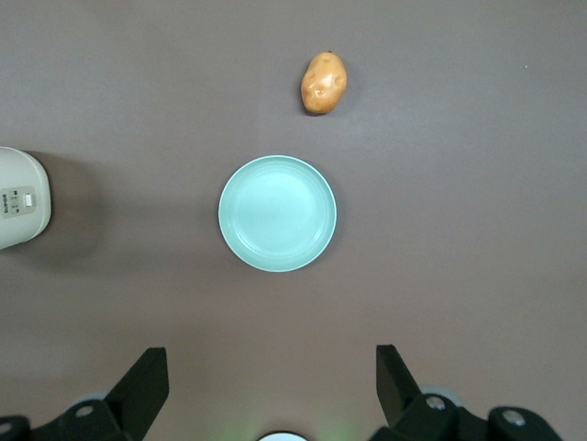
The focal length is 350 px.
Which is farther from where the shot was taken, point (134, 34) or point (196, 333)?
point (196, 333)

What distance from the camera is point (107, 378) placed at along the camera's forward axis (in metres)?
0.674

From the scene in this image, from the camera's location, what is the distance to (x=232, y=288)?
64.1cm

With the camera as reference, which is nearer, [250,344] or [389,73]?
[389,73]

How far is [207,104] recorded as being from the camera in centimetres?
58.4

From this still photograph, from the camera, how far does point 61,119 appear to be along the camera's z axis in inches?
23.20

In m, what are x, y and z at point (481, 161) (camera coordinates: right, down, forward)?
(0.314, -0.102, 0.599)

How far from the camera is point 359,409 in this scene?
0.684 m

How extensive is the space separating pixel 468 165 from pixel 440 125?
0.085m

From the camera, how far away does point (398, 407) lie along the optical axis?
0.108 meters

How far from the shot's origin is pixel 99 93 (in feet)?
1.908

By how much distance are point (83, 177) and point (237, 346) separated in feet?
1.336

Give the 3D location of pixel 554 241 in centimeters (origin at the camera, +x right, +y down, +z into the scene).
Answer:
(45.8, 3.6, 62.4)

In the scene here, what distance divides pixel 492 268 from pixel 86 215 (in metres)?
0.729

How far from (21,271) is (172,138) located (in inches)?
14.77

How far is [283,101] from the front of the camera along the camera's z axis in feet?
1.914

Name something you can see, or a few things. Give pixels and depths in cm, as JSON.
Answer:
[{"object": "button", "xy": [27, 198], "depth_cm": 54.3}]
